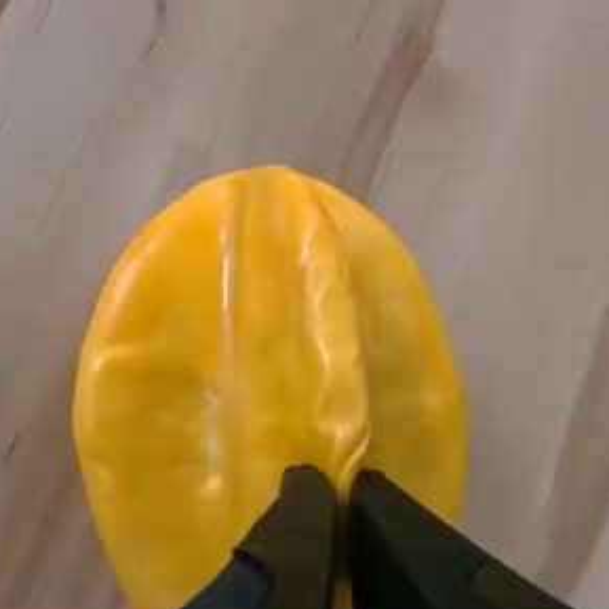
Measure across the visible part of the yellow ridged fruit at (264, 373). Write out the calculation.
Real span ≈ 7.0 cm
Opposite edges: (77, 439), (437, 313)
Span in the image = √((437 - 77)² + (439 - 313)²) = 381 px
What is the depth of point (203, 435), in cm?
11.7
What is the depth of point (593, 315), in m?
0.22
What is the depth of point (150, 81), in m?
0.18
